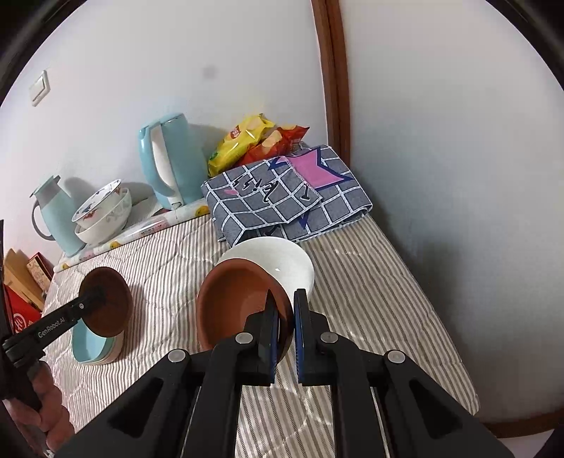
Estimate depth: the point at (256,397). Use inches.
7.8 in, roughly.

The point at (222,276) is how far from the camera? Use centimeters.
The depth is 11.8 cm.

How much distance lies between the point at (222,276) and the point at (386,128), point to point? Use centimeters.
The distance is about 44.9 cm.

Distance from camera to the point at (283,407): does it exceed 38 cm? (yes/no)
No.

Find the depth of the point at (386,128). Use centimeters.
About 38.5 cm from the camera.

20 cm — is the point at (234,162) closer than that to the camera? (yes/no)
No.

